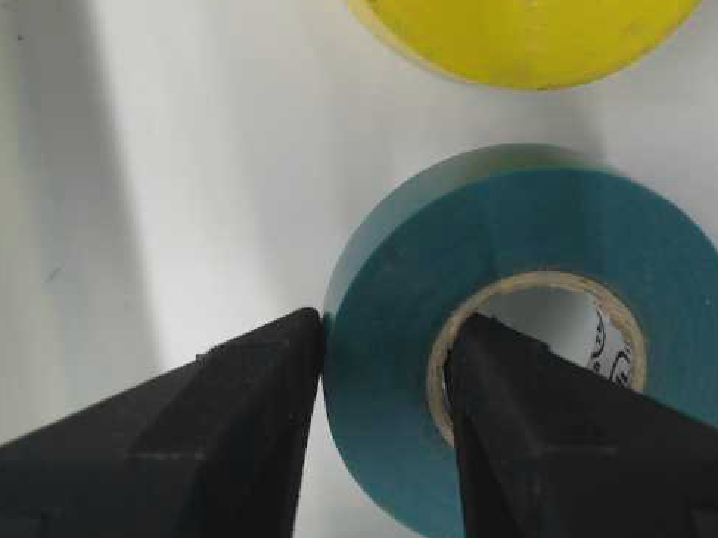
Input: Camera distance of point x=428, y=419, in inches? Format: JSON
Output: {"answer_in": 6}
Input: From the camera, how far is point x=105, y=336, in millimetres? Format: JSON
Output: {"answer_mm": 189}
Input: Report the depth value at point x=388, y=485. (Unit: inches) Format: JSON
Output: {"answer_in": 6}
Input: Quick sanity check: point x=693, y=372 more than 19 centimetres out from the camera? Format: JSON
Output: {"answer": false}
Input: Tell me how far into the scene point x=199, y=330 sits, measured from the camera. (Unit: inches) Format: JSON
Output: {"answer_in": 8}
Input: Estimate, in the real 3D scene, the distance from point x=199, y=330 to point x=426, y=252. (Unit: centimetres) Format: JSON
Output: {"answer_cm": 7}
